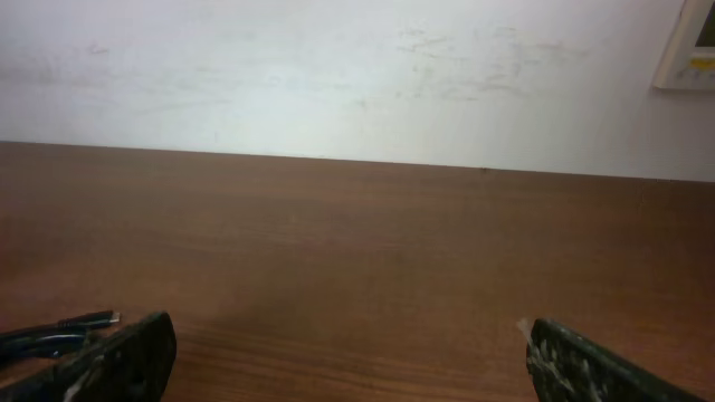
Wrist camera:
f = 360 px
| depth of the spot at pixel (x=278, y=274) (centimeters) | 37.7 |
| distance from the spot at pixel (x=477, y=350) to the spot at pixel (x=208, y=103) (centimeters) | 56.0 |
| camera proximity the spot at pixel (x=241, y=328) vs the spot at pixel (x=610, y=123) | spot at pixel (x=241, y=328) |
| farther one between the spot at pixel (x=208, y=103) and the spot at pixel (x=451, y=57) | spot at pixel (x=208, y=103) |
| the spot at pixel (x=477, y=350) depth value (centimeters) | 29.4 |
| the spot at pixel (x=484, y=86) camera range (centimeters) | 55.1 |
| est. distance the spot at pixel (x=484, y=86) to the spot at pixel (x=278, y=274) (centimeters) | 41.1 |
